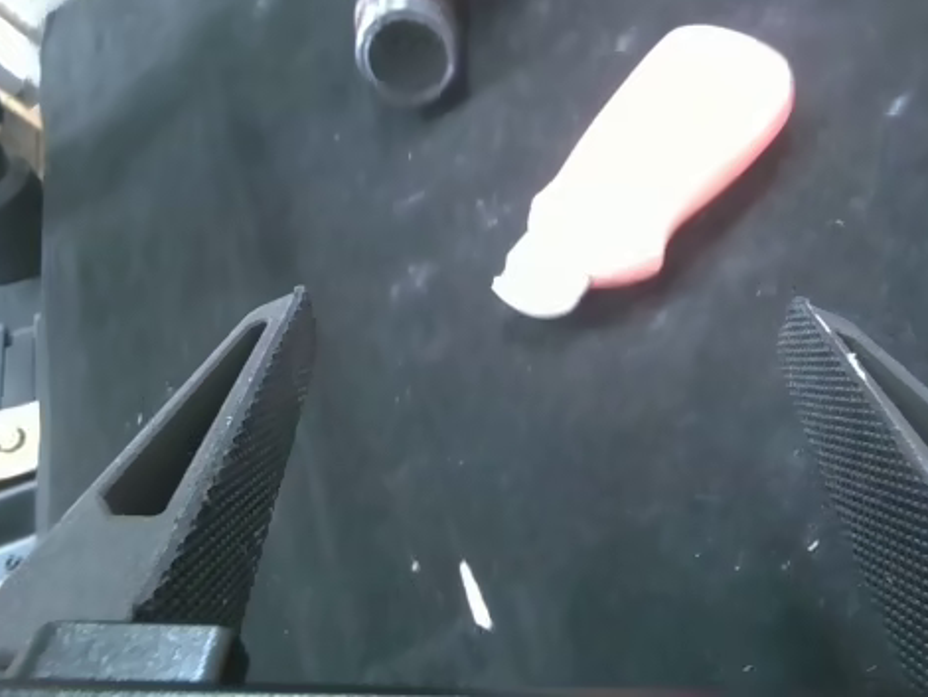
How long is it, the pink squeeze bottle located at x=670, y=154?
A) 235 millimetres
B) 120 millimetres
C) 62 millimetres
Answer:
B
